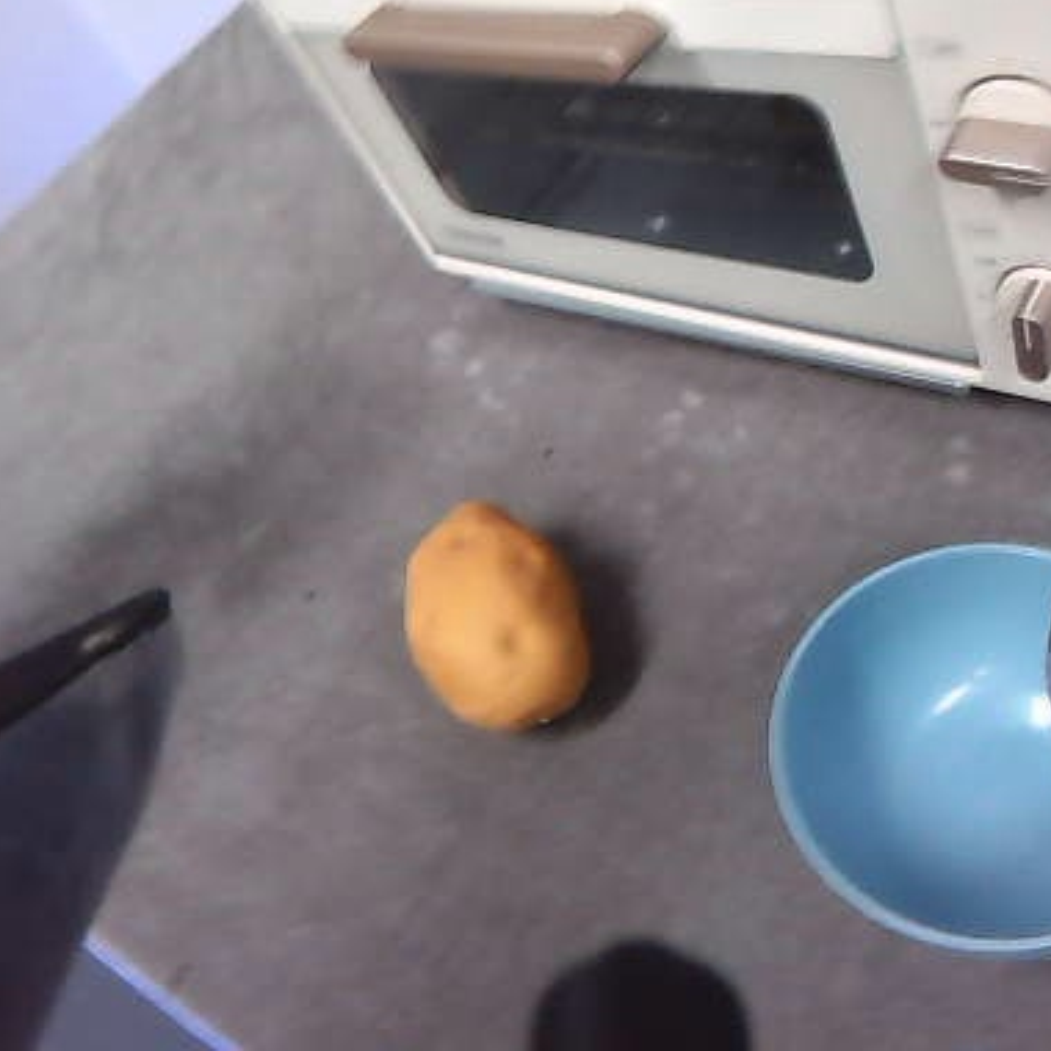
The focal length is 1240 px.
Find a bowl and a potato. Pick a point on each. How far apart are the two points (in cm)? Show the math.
Bowl: at (958, 781), depth ~ 38.9 cm
Potato: at (499, 612), depth ~ 43.4 cm
Difference in the image plane ~ 15.4 cm
Depth difference = 43.4 - 38.9 = 4.5 cm
Total distance = sqrt(difference in the image plane**2 + depth difference**2) = sqrt(15.4**2 + 4.5**2) = 16.0 cm
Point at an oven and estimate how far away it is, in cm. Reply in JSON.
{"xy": [822, 56], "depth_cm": 37.4}
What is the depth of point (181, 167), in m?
0.868
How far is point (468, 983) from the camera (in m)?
0.408
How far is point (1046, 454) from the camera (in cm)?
46.2
